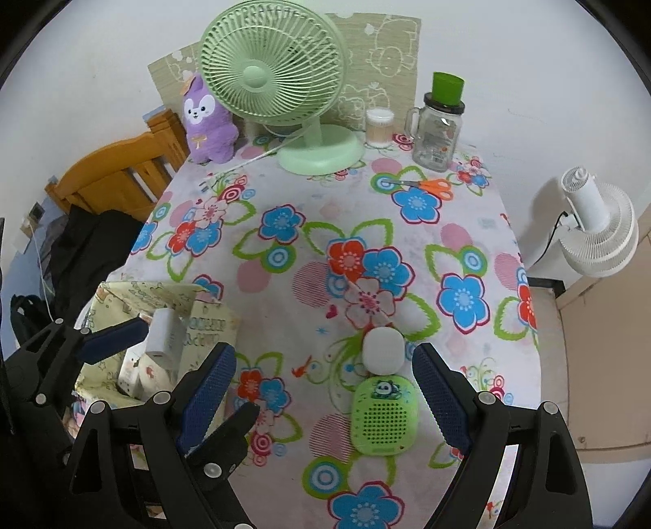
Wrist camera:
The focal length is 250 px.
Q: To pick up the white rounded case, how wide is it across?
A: 48mm
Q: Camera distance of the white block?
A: 224mm
